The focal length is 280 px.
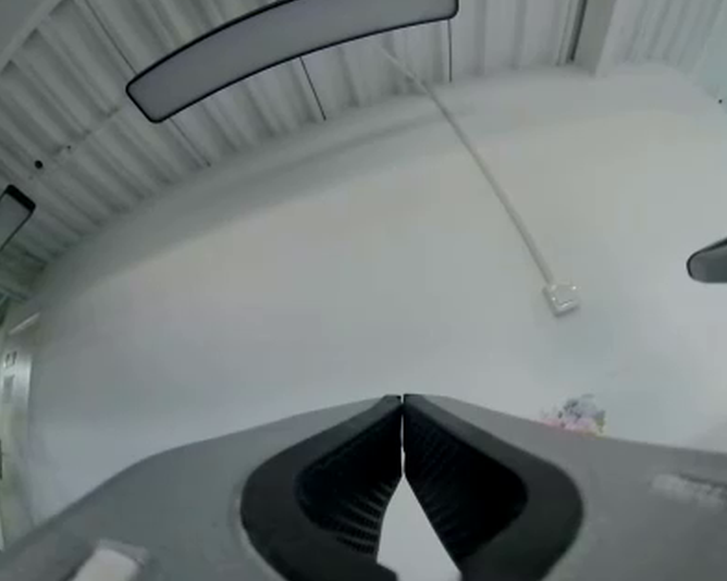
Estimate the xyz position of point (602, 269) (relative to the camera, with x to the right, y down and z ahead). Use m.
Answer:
(0.747, -0.050, 0.685)

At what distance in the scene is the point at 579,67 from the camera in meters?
1.008

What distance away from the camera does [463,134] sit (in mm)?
1007

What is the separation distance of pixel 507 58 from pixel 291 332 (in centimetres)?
166.6

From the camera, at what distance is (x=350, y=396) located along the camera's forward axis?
0.774m

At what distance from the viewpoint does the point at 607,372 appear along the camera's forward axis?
59.2cm

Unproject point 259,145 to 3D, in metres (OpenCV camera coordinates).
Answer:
(-0.562, -0.743, 1.321)

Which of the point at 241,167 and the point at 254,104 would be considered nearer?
the point at 254,104

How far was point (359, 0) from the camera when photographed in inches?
22.59

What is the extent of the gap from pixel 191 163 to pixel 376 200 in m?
1.120

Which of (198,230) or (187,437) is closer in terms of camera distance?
(187,437)

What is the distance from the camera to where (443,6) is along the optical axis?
595mm

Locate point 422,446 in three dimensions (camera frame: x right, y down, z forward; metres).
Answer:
(0.020, 0.058, 0.095)

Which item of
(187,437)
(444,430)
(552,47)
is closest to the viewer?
(444,430)

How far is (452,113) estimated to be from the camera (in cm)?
107.7

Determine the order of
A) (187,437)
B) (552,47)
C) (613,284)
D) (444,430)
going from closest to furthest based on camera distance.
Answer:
1. (444,430)
2. (613,284)
3. (187,437)
4. (552,47)

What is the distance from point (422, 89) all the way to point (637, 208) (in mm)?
1126

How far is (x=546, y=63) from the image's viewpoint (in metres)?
1.055

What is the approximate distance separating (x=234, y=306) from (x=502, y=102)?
57.57 inches

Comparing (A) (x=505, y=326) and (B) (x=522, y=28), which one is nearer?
(A) (x=505, y=326)

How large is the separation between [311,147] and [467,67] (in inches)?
35.74

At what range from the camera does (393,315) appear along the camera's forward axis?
82.5cm

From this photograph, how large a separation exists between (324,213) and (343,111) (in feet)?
2.163
